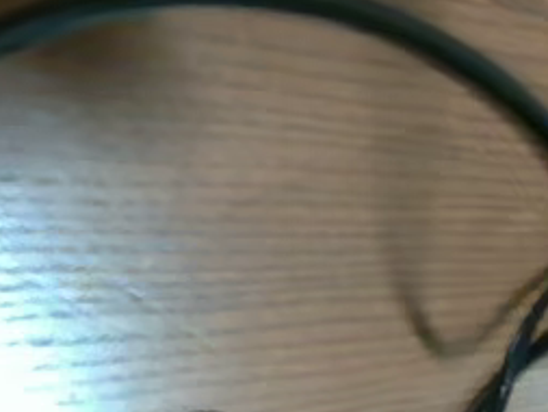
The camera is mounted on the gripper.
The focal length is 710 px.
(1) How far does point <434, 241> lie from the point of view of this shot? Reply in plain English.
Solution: Approximately 7.0 inches.
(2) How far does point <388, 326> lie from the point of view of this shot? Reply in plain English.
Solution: Approximately 7.2 inches.
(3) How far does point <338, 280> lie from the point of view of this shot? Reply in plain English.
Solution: Approximately 6.7 inches.
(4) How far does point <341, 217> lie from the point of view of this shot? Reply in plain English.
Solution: Approximately 6.4 inches.
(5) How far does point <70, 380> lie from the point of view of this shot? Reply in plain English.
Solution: Approximately 5.9 inches.
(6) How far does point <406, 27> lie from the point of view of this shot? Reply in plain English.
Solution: Approximately 5.9 inches.
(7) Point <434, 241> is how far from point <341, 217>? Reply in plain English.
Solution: Roughly 1.2 inches in a straight line.
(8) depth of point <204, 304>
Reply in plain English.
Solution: Maybe 6.2 inches.
